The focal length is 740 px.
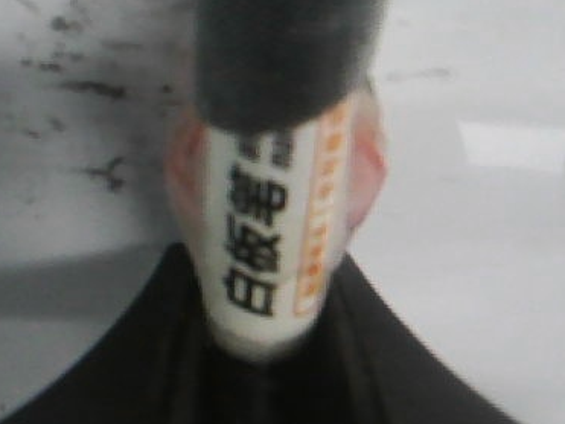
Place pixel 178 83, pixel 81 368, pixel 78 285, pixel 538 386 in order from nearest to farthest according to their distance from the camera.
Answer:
pixel 81 368 → pixel 178 83 → pixel 78 285 → pixel 538 386

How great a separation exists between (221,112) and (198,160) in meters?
0.014

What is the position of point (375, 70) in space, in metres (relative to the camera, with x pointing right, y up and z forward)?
(0.013, 0.020, 0.106)

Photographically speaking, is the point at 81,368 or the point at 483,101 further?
the point at 483,101

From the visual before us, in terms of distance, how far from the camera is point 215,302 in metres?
0.095

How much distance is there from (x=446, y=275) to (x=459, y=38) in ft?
0.162

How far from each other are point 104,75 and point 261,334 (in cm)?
4.2

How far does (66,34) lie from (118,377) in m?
0.047

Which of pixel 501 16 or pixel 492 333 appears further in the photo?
pixel 492 333

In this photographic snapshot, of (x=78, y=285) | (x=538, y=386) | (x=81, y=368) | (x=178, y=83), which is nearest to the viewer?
(x=81, y=368)

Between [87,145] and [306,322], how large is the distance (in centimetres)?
4.4

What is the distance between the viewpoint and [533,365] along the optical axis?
0.514ft

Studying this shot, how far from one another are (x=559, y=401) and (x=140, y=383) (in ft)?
0.376

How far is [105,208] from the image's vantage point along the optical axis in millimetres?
122

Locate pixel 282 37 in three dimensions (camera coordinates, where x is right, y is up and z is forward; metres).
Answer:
(0.000, 0.016, 0.068)

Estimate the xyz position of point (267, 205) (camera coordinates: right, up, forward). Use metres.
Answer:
(-0.002, 0.001, 0.081)

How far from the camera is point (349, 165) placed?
84 millimetres

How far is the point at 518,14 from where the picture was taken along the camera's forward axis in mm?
100

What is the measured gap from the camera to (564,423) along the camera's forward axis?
172 millimetres

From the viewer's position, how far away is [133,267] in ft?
0.434

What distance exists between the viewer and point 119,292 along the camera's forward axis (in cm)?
13.7

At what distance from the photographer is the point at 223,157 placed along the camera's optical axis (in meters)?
0.079

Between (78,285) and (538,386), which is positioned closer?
(78,285)
